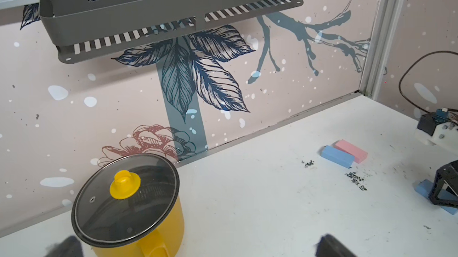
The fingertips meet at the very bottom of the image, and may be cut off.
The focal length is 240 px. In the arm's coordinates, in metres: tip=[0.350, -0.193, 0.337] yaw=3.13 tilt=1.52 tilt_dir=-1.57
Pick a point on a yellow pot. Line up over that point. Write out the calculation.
Yellow pot: at (127, 211)
Going straight down, the gripper lands: below the image
Error right in the image ≈ -0.129 m
Error up in the image ≈ 0.180 m
Image right, in the arm's axes = (cos(yaw), sin(yaw)) = (cos(3.13), sin(3.13)) = (-1.000, 0.012)
Image up, in the arm's axes = (-sin(yaw), cos(yaw)) = (-0.012, -1.000)
Move = error right × image right + error up × image up = -0.129 × (-1.000, 0.012) + 0.180 × (-0.012, -1.000) = (0.127, -0.182) m
New position = tip + move = (0.350, -0.193) + (0.127, -0.182) = (0.477, -0.375) m
Length of the move = √(0.127² + (-0.182)²) = 0.222 m
Lined up before the move (within 0.02 m)? 0.222 ≥ 0.02, so no
